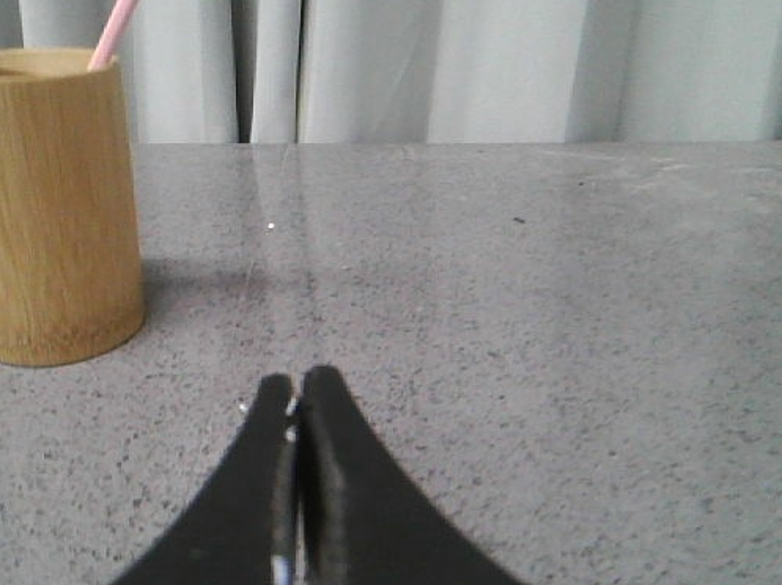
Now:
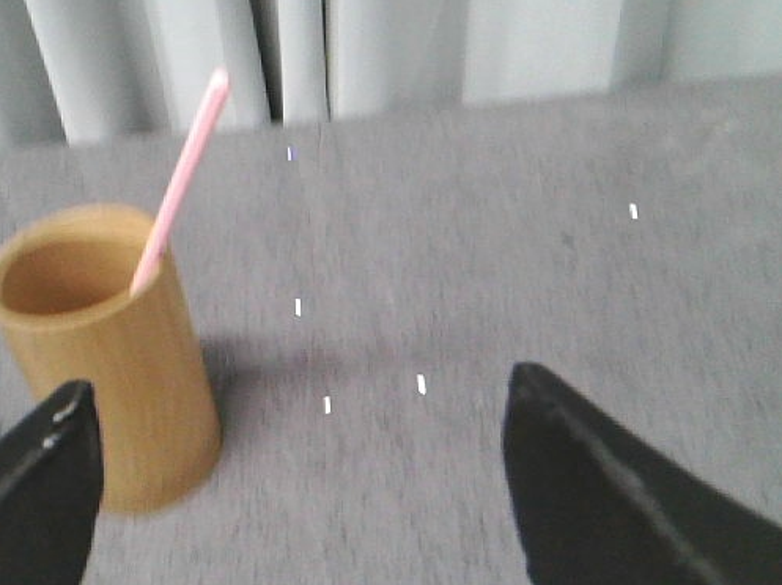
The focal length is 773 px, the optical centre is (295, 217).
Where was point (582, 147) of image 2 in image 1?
[537, 171]
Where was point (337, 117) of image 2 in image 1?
[303, 141]
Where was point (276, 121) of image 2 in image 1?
[243, 142]
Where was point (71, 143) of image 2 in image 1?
hidden
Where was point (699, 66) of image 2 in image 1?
[648, 134]
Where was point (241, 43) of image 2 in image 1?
[219, 57]
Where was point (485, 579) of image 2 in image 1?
[412, 423]
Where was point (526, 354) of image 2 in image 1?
[471, 283]
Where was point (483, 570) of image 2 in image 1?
[411, 416]
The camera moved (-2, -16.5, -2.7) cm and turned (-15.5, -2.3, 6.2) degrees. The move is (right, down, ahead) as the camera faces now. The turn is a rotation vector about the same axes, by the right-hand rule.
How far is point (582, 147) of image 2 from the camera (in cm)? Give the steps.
Same point in image 1: (537, 171)
Lens distortion: small
Without the rotation = (537, 171) rotated by (15.5, 2.3, -6.2) degrees = (569, -80)
Disparity in y = -80 - 147 = -227 px
Pixels from centre = -80 - 217 = -297 px
Depth = (focal length · move down - pixels from centre · move ahead) / disparity = (773 · (-16.5) - (-297) · (-2.7)) / (-227) = (-12754.5 - 801.9) / (-227) = -13556.4 / (-227) = 59.7 cm
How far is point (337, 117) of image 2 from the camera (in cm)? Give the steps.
Same point in image 1: (303, 141)
Lens distortion: small
Without the rotation = (303, 141) rotated by (15.5, 2.3, -6.2) degrees = (315, -84)
Disparity in y = -84 - 117 = -201 px
Pixels from centre = -84 - 217 = -301 px
Depth = (focal length · move down - pixels from centre · move ahead) / disparity = (773 · (-16.5) - (-301) · (-2.7)) / (-201) = (-12754.5 - 812.7) / (-201) = -13567.2 / (-201) = 67.5 cm
